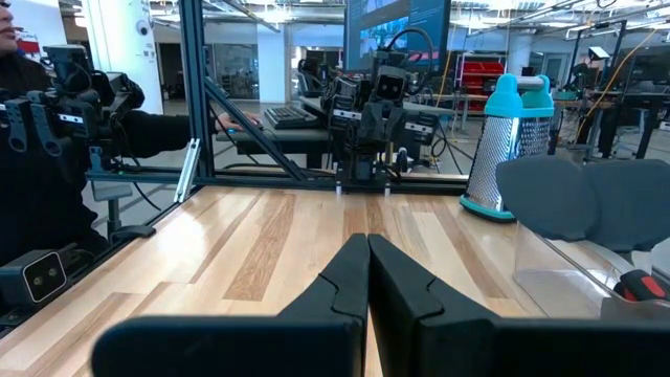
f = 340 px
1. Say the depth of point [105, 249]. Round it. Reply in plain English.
Relative to the camera, point [105, 249] sits at a depth of 20 inches.
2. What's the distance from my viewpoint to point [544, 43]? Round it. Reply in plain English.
Point [544, 43] is at a depth of 175 inches.
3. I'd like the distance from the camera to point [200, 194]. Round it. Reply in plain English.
The distance between the lens and point [200, 194] is 29 inches.
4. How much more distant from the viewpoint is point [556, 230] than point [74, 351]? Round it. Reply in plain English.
Depth-wise, point [556, 230] exceeds point [74, 351] by 3 inches.
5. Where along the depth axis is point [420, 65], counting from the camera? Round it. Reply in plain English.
From the lens, point [420, 65] is about 39 inches away.
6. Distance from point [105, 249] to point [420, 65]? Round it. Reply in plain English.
From point [420, 65] to point [105, 249] it is 35 inches.
